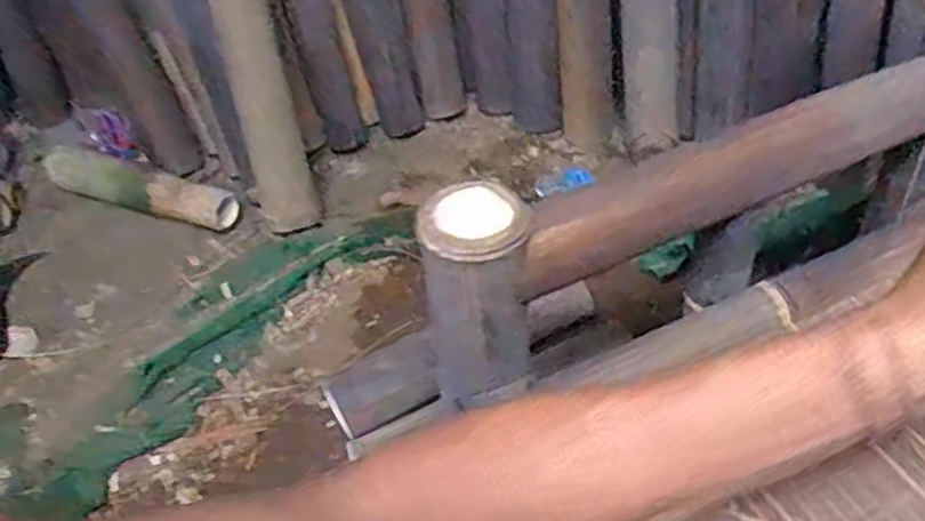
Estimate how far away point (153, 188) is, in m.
1.242
